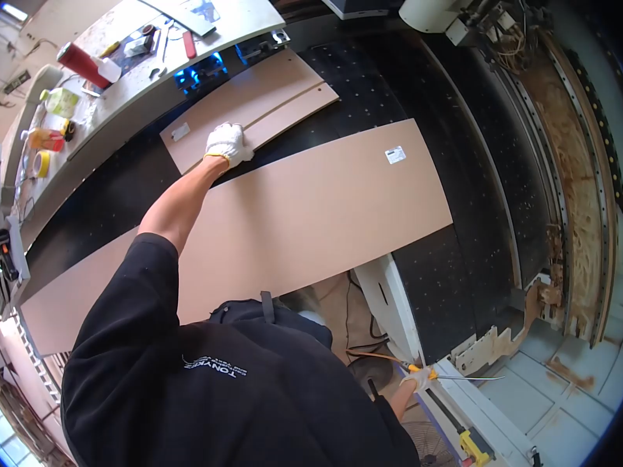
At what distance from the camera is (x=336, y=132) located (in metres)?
0.655

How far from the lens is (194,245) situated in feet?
2.020

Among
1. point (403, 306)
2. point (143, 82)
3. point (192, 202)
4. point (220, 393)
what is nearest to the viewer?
point (220, 393)

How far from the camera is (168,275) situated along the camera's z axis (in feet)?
0.830

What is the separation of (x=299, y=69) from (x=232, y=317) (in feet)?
2.418

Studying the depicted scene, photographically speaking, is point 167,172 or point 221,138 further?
point 167,172

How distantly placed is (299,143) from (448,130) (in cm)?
50.6

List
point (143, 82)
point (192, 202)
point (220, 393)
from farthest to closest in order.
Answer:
point (143, 82), point (192, 202), point (220, 393)

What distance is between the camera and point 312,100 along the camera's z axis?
2.016 ft

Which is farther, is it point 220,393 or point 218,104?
point 218,104

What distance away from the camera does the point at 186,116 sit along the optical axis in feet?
1.981

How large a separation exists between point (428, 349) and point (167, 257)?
85.3 centimetres

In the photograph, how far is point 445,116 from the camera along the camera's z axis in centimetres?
66.1

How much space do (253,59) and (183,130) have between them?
33.3cm

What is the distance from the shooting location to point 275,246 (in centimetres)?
65.3

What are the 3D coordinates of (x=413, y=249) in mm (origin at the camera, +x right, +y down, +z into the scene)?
(309, 49, 682)

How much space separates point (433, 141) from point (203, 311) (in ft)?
2.810

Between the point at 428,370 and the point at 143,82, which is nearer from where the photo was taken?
the point at 143,82

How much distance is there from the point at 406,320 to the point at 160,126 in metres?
1.020

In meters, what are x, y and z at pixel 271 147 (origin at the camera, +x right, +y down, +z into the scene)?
(-0.110, -0.243, 0.644)

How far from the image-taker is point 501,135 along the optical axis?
678 mm

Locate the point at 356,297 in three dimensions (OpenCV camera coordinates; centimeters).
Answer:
(29.2, 40.9, 149.8)

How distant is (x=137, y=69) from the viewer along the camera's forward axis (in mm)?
429
